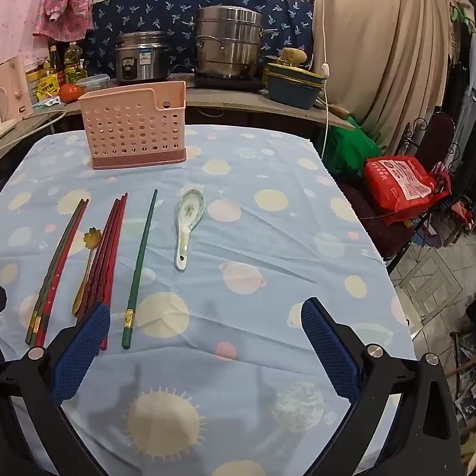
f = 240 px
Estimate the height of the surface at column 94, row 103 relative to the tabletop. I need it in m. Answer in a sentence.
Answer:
It's 0.130 m up.
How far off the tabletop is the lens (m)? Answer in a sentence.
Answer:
The camera is at 0.217 m.
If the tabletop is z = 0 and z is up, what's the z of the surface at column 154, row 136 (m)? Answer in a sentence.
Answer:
It's 0.055 m up.
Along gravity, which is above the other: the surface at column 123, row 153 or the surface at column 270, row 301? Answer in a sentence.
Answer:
The surface at column 123, row 153 is higher.
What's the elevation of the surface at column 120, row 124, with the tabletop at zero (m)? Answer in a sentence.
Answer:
Its height is 0.084 m.
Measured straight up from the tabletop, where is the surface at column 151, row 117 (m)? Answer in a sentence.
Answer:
Its height is 0.090 m.
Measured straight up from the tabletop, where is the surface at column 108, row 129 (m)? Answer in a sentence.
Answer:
Its height is 0.077 m.
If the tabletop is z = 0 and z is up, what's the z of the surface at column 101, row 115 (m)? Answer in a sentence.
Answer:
It's 0.106 m up.
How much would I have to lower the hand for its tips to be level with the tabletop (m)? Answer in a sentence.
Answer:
I'd estimate 0.098 m.
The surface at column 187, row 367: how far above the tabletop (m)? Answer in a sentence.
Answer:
It's 0.000 m up.
